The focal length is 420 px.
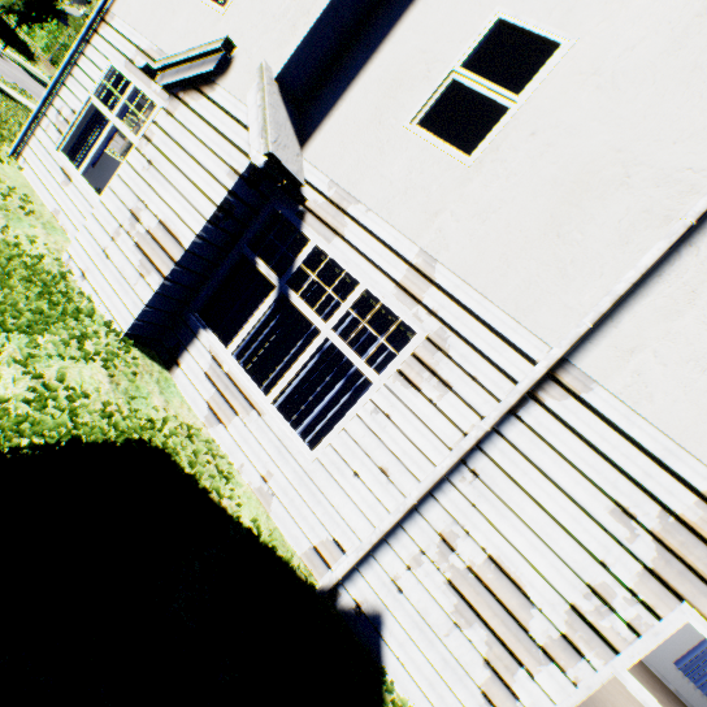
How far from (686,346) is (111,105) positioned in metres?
9.59

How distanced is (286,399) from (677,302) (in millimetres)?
4206

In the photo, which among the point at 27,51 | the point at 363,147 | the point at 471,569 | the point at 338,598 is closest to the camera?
the point at 471,569

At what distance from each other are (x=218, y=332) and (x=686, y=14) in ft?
20.1

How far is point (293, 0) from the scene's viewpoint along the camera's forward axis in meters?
5.13

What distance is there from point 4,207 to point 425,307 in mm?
6577

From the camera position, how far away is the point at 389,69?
5.17 meters

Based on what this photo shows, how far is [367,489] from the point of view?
14.9 feet

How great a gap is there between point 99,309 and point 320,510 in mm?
4115

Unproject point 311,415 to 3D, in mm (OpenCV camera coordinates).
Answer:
(-537, 775, 5186)

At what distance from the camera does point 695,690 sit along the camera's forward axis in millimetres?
10891

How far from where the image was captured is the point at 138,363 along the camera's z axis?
5.13 metres

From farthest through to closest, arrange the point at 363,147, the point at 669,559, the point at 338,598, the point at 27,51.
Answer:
the point at 27,51 > the point at 363,147 > the point at 338,598 > the point at 669,559

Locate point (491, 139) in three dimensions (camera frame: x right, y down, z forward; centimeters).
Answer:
(148, -230, 454)

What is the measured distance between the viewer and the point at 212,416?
545 centimetres

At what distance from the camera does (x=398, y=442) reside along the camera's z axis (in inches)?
176

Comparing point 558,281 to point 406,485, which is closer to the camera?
point 558,281

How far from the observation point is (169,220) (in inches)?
214

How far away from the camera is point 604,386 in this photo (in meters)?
3.85

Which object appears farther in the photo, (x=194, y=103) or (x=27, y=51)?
(x=27, y=51)

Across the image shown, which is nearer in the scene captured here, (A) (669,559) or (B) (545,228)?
(A) (669,559)

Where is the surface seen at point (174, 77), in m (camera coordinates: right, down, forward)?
(-2.47, -3.79, 5.63)

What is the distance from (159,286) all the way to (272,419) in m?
2.29
